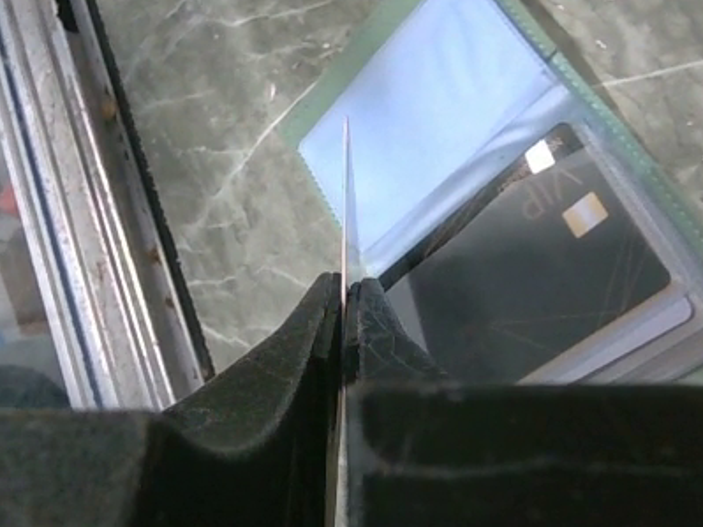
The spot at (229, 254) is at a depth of 30.5 cm.
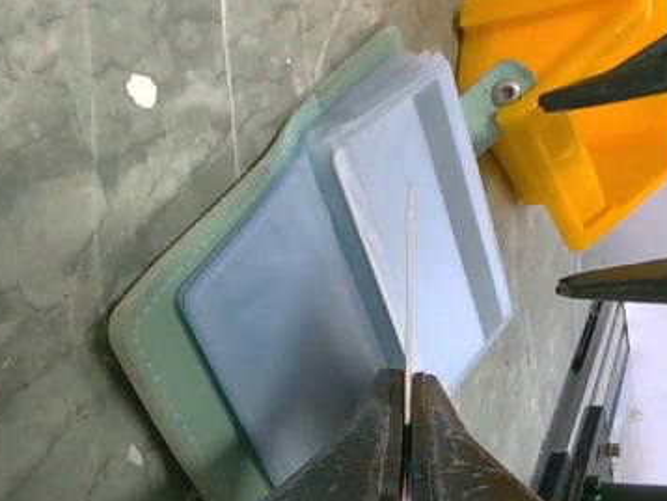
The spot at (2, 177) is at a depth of 11.8 cm.
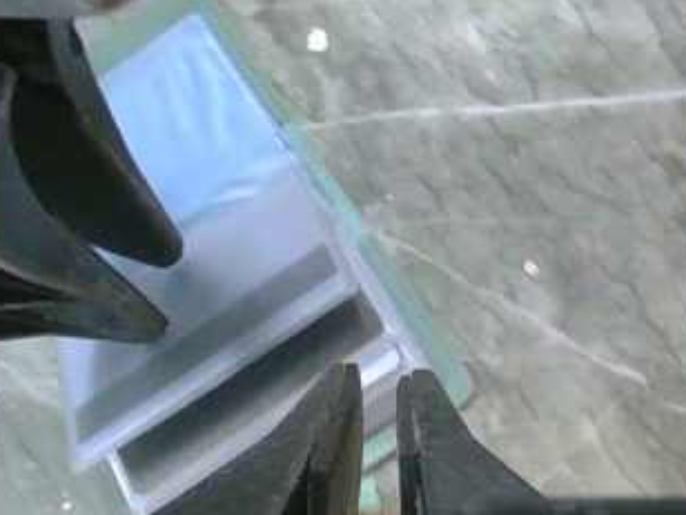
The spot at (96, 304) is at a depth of 20.9 cm.
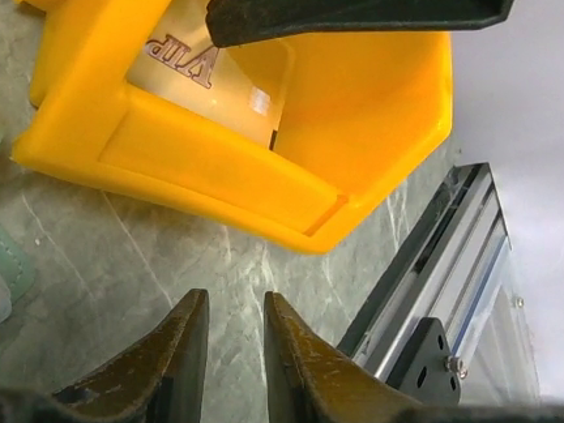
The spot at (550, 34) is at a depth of 39.8 cm.
